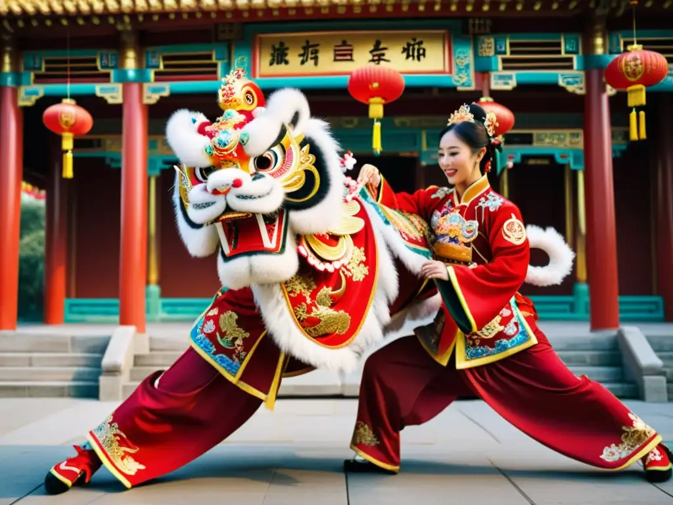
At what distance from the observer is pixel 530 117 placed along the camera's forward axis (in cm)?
971

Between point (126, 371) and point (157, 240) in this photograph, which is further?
point (157, 240)

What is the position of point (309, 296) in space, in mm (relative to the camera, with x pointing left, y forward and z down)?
(114, 2664, 185)

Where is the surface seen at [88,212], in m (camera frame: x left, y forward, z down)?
(4.09, 10.52, -0.66)

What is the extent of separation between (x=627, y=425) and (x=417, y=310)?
3.50ft

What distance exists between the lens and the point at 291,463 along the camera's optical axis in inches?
132

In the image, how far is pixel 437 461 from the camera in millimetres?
3441

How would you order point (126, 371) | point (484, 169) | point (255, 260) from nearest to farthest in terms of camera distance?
point (255, 260)
point (484, 169)
point (126, 371)

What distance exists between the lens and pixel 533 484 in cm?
287

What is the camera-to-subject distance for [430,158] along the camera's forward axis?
9.77 m

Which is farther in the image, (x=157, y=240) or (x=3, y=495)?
(x=157, y=240)

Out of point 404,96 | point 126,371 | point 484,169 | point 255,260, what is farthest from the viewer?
point 404,96

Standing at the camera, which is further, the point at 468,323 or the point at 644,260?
the point at 644,260

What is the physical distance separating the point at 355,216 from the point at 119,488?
1.59 meters

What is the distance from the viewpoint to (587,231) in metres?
7.16

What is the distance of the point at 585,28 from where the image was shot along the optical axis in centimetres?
733

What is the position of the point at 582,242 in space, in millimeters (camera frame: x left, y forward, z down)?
(-3820, 9906, -158)

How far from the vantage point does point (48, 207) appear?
10.4m

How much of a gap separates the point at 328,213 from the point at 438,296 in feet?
2.57

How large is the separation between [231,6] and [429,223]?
185 inches

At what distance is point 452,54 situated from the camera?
7426mm

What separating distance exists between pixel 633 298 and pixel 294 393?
6.18m

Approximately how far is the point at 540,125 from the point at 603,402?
752 cm
